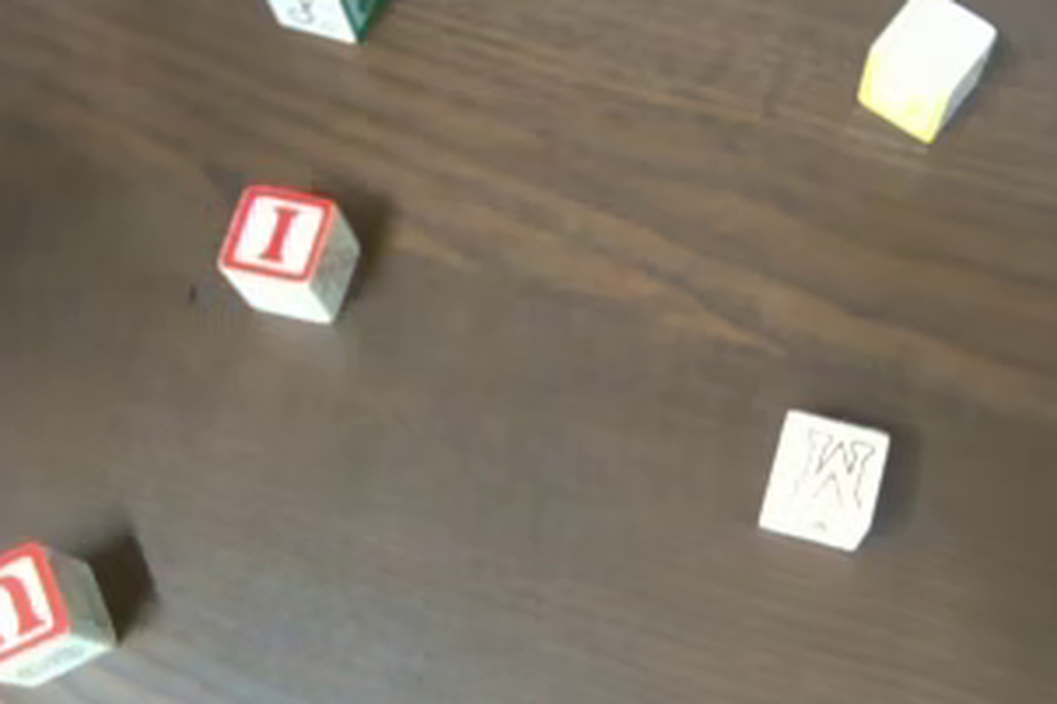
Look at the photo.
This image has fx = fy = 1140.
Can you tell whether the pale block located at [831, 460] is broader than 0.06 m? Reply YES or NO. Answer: NO
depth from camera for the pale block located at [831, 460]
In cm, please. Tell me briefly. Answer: The z-distance from the camera to the pale block located at [831, 460] is 32.5 cm.
